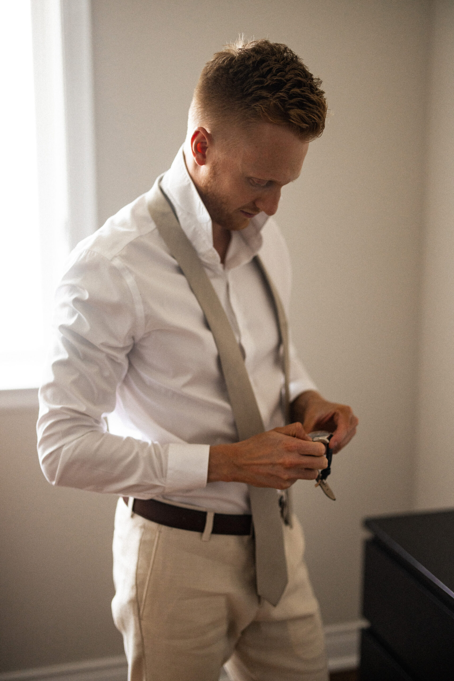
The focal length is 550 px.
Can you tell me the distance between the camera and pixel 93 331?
920mm

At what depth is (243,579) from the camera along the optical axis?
107cm

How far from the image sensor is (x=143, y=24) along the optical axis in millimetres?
1494

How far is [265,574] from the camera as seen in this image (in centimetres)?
105

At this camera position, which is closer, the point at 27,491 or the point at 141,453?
the point at 141,453

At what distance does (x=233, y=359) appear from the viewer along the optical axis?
102cm

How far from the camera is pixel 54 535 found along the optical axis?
66.2 inches

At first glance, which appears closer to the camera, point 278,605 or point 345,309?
point 278,605

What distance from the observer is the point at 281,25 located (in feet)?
5.24

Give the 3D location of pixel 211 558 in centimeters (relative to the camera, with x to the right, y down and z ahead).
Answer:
(-3, 41, 104)

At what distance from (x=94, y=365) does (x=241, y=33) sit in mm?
1146

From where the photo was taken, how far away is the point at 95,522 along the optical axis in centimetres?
170

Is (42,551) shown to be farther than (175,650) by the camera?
Yes

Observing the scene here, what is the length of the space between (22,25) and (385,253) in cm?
128

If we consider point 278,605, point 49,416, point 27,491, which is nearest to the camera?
point 49,416

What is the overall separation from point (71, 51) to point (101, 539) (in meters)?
1.41

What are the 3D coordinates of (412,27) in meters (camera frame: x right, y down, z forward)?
(0.57, -0.96, 1.69)

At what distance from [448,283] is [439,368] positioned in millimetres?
280

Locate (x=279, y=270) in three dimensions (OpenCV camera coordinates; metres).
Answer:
(0.13, -0.17, 1.32)

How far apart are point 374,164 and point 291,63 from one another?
92 cm

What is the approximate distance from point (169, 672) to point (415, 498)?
1.25 meters

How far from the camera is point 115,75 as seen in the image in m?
1.50

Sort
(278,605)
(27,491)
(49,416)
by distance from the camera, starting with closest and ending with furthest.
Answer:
(49,416), (278,605), (27,491)
